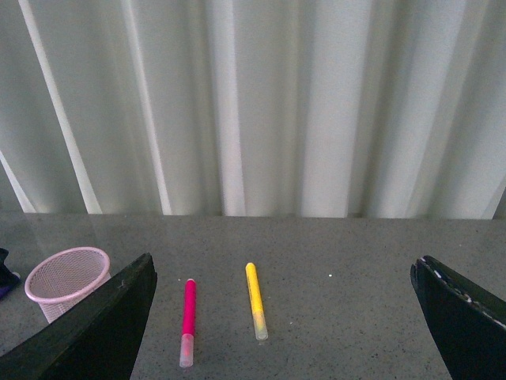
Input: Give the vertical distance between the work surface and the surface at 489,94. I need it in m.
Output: 0.244
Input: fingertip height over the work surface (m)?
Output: 0.290
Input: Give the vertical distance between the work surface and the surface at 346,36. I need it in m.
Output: 0.337
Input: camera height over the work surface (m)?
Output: 0.359
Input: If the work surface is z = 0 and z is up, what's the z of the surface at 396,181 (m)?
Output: 0.082
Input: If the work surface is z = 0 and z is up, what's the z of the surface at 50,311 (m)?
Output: 0.077
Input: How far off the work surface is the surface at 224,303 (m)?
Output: 0.000
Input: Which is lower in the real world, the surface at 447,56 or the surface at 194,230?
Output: surface at 194,230
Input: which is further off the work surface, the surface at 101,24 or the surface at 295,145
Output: surface at 101,24
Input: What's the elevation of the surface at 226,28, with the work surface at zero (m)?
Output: 0.350
